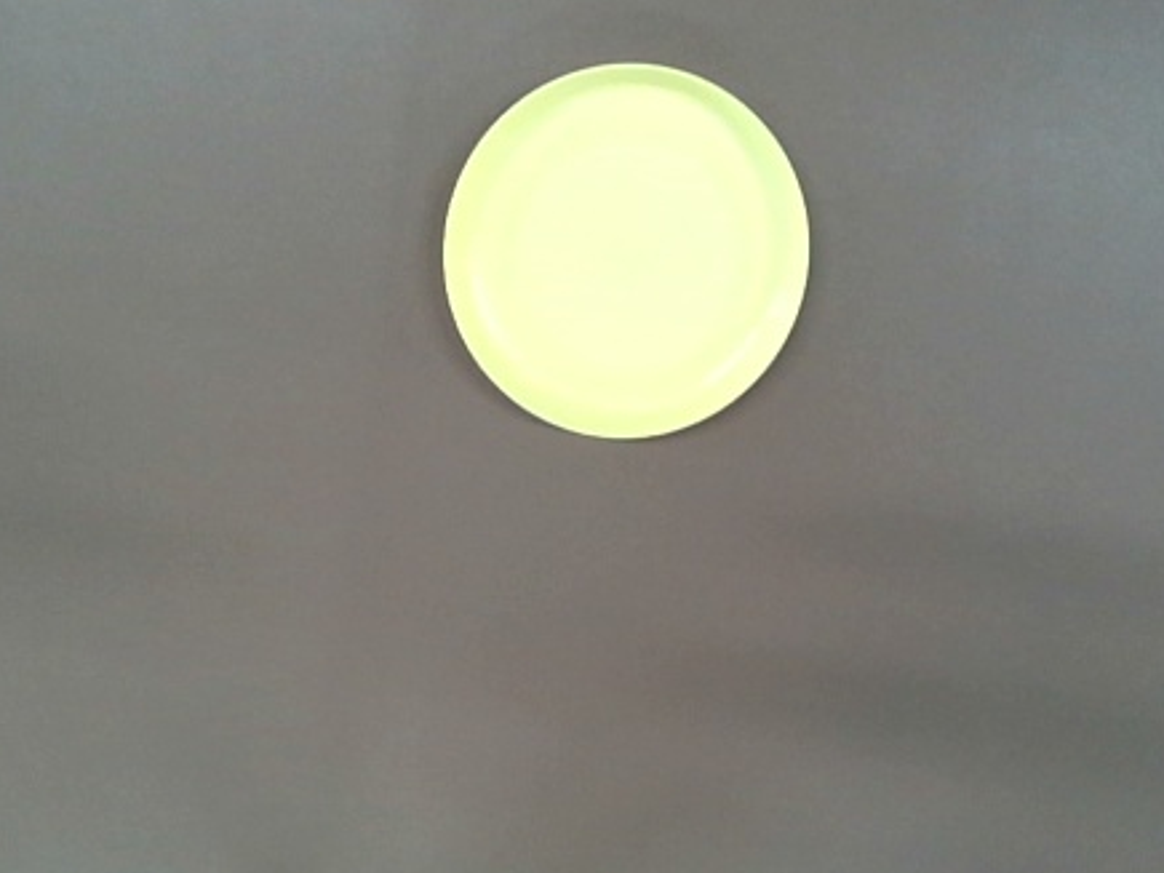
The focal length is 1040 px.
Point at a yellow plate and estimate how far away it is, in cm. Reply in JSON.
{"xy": [628, 225], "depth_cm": 53.1}
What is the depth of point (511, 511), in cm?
58.6
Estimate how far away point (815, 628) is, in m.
0.597
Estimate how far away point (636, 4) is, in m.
0.501
